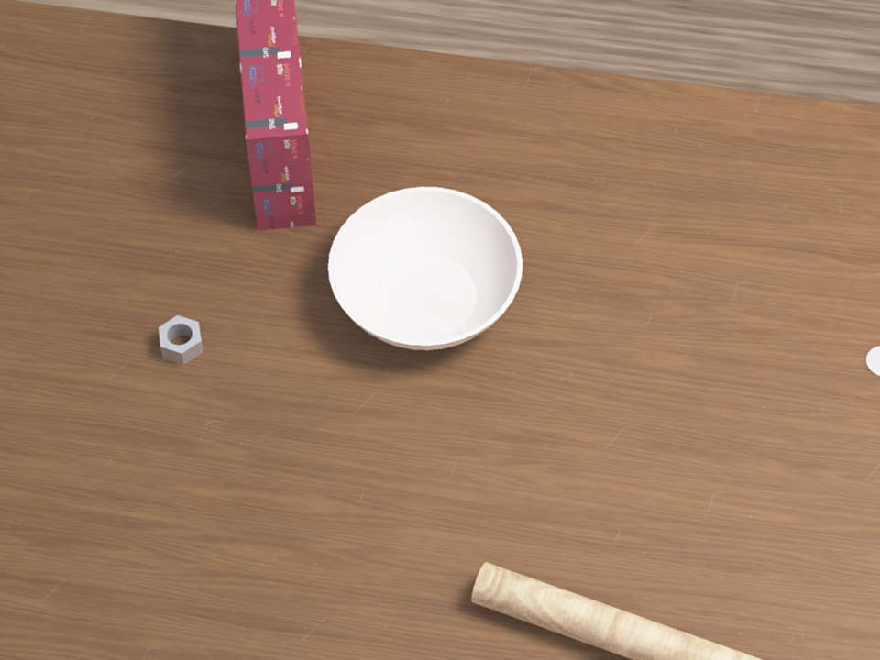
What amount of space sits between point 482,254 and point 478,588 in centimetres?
24.7

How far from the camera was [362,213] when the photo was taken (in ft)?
4.791

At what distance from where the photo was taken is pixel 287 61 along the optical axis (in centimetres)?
145.3

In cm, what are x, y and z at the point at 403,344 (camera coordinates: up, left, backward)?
(-0.9, 2.3, -140.5)

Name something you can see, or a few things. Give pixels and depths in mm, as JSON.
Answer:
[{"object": "nut", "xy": [176, 330], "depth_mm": 1449}]

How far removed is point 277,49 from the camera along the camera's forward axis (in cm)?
145.9

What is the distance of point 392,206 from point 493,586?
0.281 meters

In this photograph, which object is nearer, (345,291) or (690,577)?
(690,577)

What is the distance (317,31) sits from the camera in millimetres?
2459

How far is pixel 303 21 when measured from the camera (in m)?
2.467

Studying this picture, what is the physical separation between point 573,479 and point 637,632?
0.407 ft

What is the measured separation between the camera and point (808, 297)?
1.466 meters

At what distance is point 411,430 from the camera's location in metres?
1.413

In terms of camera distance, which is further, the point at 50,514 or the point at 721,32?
the point at 721,32

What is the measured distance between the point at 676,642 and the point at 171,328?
0.385 metres

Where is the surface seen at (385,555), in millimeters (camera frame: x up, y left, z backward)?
(-137, 33, -1364)

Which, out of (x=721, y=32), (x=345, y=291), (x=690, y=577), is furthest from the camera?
(x=721, y=32)

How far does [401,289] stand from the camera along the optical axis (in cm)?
146.8
